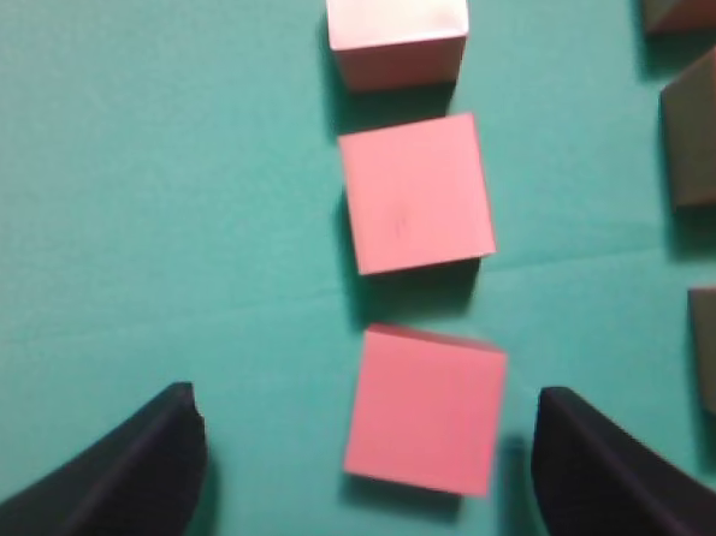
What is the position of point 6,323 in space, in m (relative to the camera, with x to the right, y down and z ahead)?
(-0.095, 0.015, 0.163)

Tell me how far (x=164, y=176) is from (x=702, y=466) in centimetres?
15.6

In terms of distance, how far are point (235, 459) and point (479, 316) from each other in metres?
0.07

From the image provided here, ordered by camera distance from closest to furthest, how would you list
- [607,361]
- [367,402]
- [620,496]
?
[620,496], [367,402], [607,361]

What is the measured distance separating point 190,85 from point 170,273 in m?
0.05

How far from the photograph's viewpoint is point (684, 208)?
14.8 cm

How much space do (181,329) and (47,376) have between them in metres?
0.04

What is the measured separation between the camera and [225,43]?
6.28 inches

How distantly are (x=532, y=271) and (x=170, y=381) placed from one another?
9.9 centimetres

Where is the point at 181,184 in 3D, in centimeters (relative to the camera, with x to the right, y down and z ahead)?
(-4.8, -2.3, 16.0)

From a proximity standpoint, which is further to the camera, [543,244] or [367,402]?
[543,244]

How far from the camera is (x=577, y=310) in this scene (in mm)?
150

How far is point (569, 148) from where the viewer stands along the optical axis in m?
0.15

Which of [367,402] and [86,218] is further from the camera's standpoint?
[86,218]

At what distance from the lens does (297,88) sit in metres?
0.16

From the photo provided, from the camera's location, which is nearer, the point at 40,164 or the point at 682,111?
the point at 682,111

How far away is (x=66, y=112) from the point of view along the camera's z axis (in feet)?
0.54

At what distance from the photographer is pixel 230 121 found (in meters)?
0.16

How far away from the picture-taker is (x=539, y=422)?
11.5 centimetres

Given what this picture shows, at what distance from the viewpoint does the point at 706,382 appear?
0.14 metres

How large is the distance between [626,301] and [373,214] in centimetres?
7.1

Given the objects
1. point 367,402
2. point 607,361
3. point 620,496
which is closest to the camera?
point 620,496

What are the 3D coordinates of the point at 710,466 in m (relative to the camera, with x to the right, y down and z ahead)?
(0.087, 0.049, 0.147)
